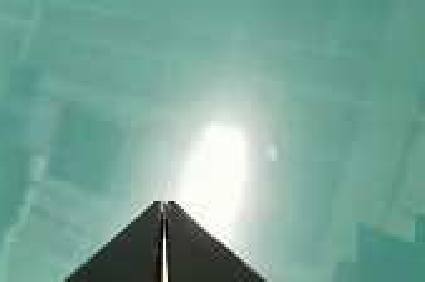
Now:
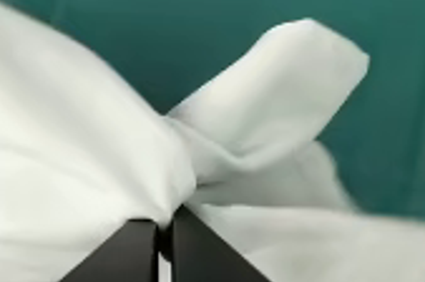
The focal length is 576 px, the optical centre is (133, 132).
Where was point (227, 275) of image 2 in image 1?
on the gripper
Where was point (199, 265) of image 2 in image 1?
on the gripper
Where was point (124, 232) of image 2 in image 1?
on the gripper
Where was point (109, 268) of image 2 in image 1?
on the gripper
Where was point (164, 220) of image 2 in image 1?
moved
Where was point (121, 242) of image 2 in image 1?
on the gripper
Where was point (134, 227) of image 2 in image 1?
on the gripper
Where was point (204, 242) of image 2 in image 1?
on the gripper
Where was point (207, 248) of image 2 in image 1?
on the gripper
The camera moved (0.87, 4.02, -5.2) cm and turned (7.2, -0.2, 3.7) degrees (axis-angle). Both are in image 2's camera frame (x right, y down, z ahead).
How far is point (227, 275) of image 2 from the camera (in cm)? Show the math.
Same point in image 1: it moves with the camera, so can't triangulate
Estimated depth ≈ 11.6 cm
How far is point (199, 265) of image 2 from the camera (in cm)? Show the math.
Same point in image 1: it moves with the camera, so can't triangulate
Estimated depth ≈ 12.2 cm
